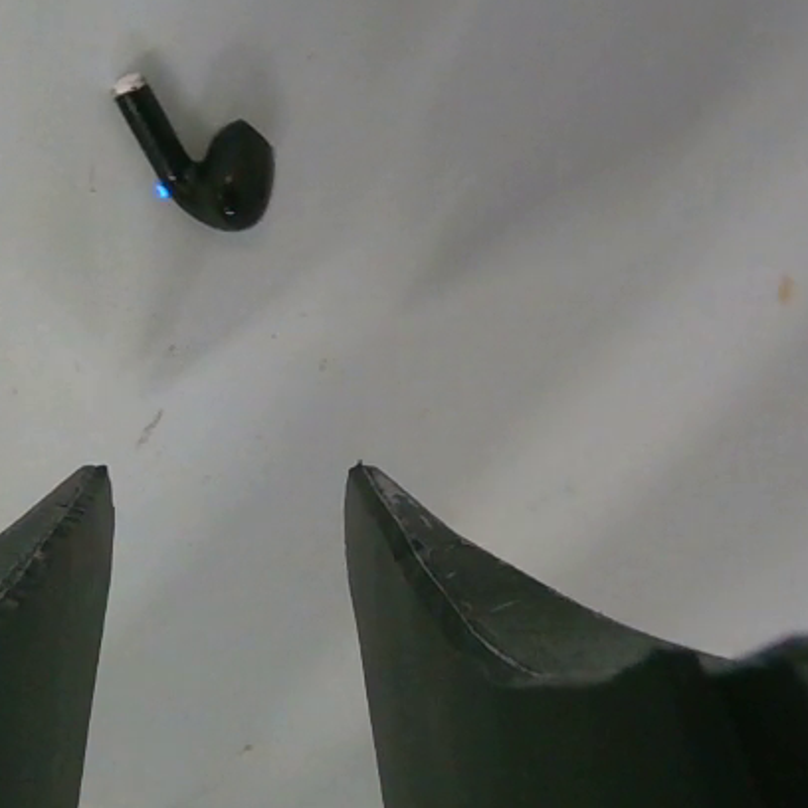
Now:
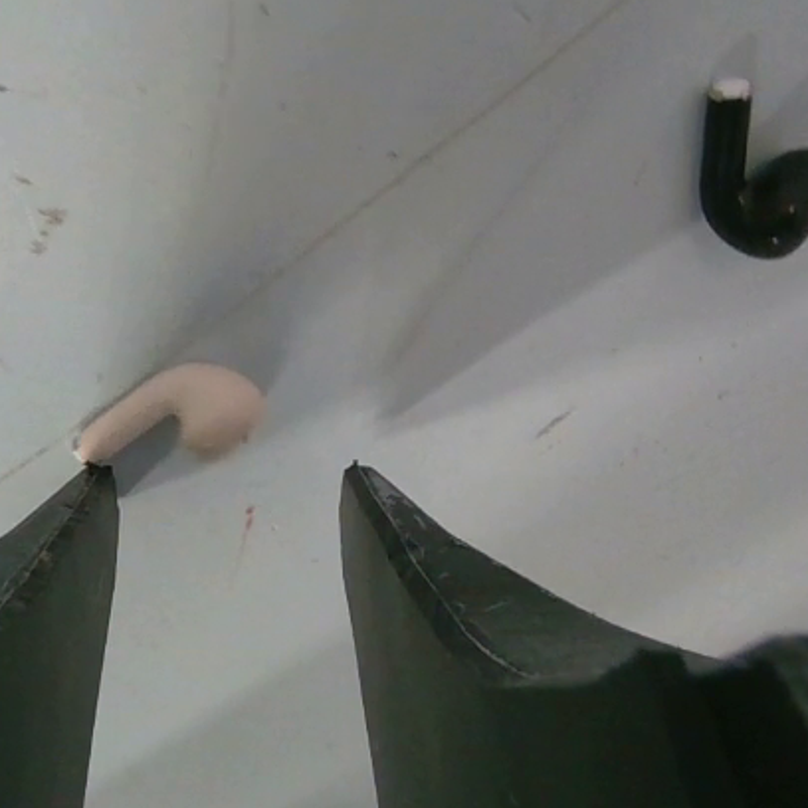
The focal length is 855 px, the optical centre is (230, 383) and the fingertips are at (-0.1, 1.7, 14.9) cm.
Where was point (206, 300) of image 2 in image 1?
out of view
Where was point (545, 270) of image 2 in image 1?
[43, 288]
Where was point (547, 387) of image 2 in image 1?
[121, 396]
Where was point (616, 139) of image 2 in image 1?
[45, 154]
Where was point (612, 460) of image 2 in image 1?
[237, 451]
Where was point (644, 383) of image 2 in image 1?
[224, 373]
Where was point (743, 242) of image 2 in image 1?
[218, 219]
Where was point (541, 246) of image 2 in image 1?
[25, 268]
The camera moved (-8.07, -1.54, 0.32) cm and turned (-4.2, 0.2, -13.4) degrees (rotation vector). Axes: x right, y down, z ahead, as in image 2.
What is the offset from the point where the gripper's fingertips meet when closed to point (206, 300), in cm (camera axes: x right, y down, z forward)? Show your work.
Same point in image 1: out of view, so can't triangulate
Estimated depth ≈ 13.4 cm
Right of the camera = (x - centre x) · depth / focal length = (206 - 230) · 13.4 / 855 = -0.4 cm
Down from the camera = (y - centre y) · depth / focal length = (300 - 383) · 13.4 / 855 = -1.3 cm
From the fingertips = (right, down, depth) - fingertips = (-0.4, -1.3, 13.4) - (-0.1, 1.7, 14.9) = (-0.3, -3.0, -1.5) cm
Would closing now pinch that exact spot? no
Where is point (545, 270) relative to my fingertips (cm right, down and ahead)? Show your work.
Same point in image 1: (43, 288)
Lens distortion: small
With the camera's turn undone = (43, 288) rotated by (4.2, -0.2, 13.4) degrees = (72, 182)
Disparity in x = 72 - 545 = -473 px
Pixels from centre = 72 - 230 = -158 px
Depth = (focal length · move right - pixels from centre · move ahead) / disparity = (855 · (-8.07) - (-158) · 0.32) / (-473) = (-6899.85 - (-50.56)) / (-473) = -6849.29 / (-473) = 14.5 cm
Right of the camera = (x - centre x) · depth / focal length = (545 - 230) · 14.5 / 855 = 5.3 cm
Down from the camera = (y - centre y) · depth / focal length = (270 - 383) · 14.5 / 855 = -1.9 cm
From the fingertips = (right, down, depth) - fingertips = (5.3, -1.9, 14.5) - (-0.1, 1.7, 14.9) = (5.4, -3.6, -0.4) cm
Would closing now pinch that exact spot? no
